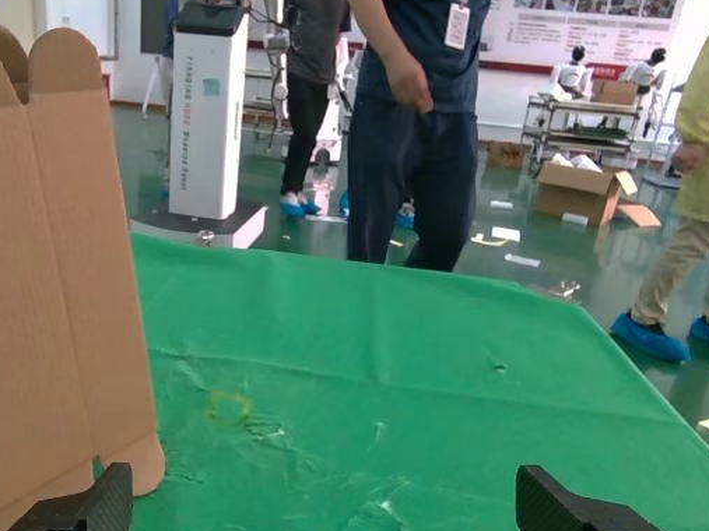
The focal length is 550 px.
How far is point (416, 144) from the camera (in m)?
1.55
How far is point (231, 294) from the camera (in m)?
0.69
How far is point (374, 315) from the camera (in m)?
0.67
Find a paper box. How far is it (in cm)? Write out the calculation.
Location: (579, 192)
Edges: (584, 216), (589, 171)
Apparent size = √((589 - 584)² + (216 - 171)²) = 45 px
Real size ≈ 31.0 cm
Depth = focal length · real size / apparent size = 550 · 31.0 / 45 = 378.9 cm
